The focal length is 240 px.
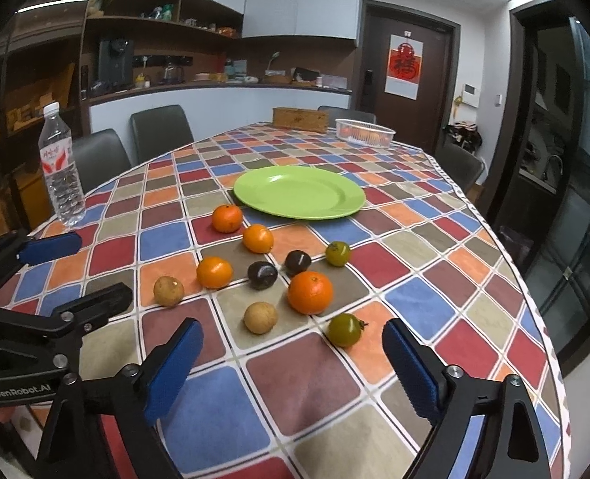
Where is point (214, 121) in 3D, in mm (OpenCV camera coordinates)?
(-575, -854, 1536)

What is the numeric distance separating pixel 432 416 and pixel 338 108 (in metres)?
1.53

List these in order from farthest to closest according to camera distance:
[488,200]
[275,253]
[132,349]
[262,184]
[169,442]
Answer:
[488,200] > [262,184] > [275,253] > [132,349] > [169,442]

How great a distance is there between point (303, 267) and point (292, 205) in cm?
15.4

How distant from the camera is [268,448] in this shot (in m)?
0.11

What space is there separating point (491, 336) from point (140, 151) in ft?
4.25

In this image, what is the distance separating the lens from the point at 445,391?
5.7 cm

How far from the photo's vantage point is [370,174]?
0.57m

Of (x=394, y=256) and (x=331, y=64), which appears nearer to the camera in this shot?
(x=394, y=256)

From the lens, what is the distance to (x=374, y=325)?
20.4cm

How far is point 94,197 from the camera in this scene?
15.25 inches

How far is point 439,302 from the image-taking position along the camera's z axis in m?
0.23

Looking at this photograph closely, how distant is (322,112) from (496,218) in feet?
5.45

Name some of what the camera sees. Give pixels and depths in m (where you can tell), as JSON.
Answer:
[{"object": "largest", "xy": [310, 292], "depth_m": 0.197}, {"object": "empty green plate", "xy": [300, 191], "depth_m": 0.424}, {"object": "wicker box", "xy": [300, 119], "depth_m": 1.006}, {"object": "water bottle", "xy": [61, 163]}]

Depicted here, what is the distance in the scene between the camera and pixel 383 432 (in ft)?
0.40

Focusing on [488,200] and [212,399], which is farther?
[488,200]

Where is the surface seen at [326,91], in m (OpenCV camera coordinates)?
(0.269, -1.257, 1.777)

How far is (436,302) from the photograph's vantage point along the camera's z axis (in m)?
0.23
